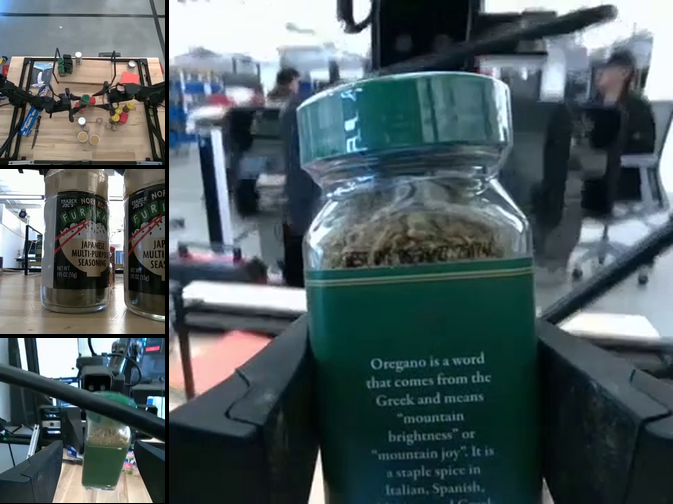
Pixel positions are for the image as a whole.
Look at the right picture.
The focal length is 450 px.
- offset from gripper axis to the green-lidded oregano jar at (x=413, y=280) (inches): left: 0, up: 1
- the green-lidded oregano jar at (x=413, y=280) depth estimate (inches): 3
